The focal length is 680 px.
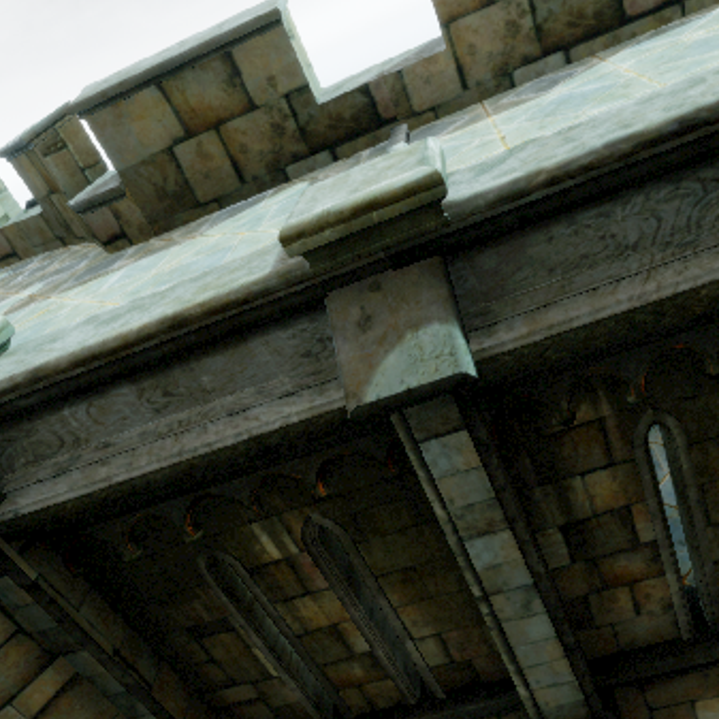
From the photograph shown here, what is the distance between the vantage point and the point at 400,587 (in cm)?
568

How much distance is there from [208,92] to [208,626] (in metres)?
5.25

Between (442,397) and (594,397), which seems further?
(594,397)

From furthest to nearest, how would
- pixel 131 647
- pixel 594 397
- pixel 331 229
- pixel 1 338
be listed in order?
pixel 131 647, pixel 1 338, pixel 594 397, pixel 331 229

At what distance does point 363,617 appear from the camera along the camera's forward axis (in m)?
5.88

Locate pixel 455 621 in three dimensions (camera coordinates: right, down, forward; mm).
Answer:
(866, 2361, 5828)

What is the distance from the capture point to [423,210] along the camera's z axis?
3.90 meters

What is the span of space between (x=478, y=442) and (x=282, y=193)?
4019mm

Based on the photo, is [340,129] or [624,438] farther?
[340,129]

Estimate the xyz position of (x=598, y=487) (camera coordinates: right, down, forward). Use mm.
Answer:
(1852, 994, 5028)

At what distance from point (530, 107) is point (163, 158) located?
3.95 m

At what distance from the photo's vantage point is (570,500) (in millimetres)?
5106

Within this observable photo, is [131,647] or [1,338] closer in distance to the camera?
[1,338]

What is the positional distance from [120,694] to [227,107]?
575 cm

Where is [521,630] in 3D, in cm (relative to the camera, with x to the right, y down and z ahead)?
(132, 220, 521)

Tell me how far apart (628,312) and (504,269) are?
0.79m

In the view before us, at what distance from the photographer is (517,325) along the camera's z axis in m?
4.26

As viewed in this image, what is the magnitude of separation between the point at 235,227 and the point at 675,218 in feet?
13.6

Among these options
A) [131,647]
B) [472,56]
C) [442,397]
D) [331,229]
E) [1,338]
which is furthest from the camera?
[472,56]

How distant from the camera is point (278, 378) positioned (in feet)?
15.5

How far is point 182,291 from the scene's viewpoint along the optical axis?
4.72 meters

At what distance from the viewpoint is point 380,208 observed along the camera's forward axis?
3.86 m

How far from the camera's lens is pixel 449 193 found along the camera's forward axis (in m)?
4.10
